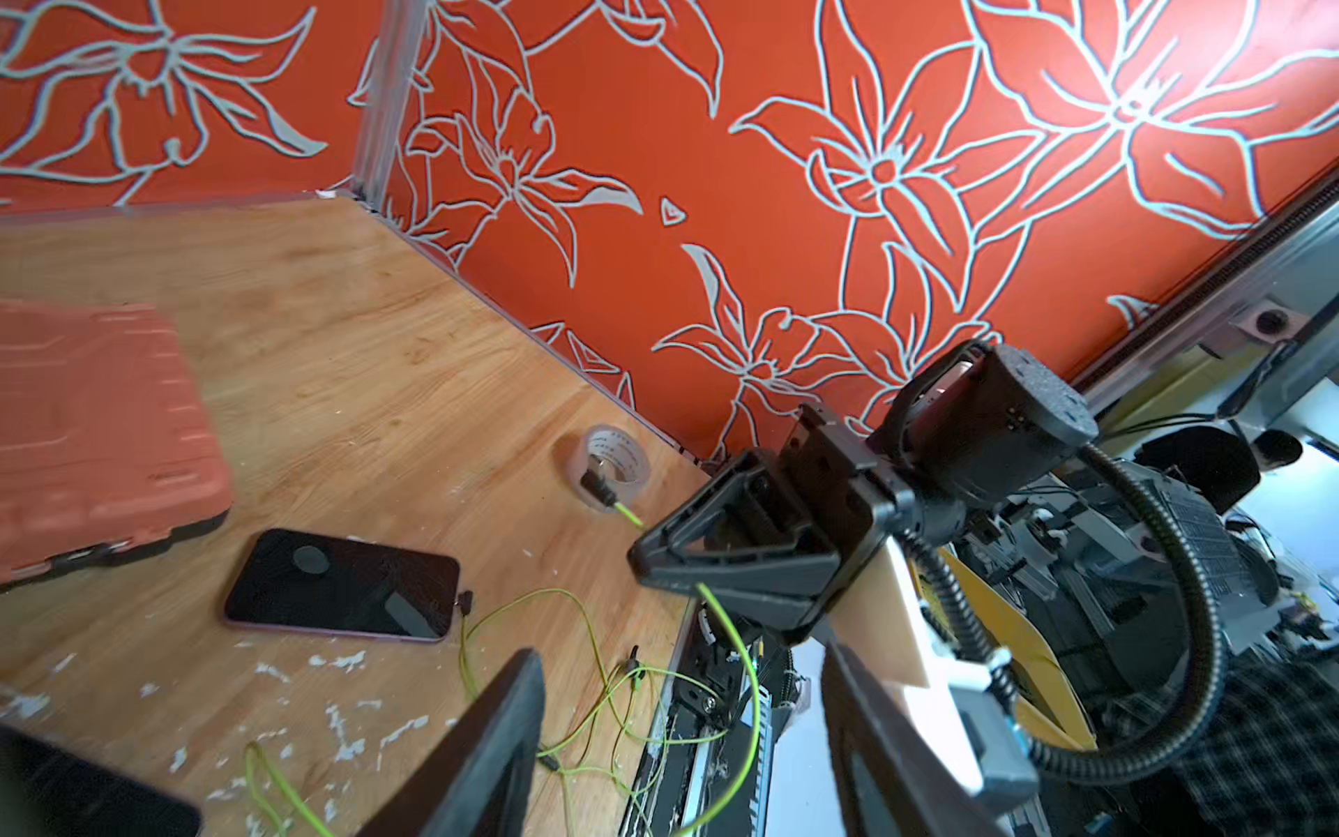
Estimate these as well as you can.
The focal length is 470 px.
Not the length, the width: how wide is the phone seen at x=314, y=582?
roughly 6.8 centimetres
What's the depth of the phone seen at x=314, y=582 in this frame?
roughly 35.6 centimetres
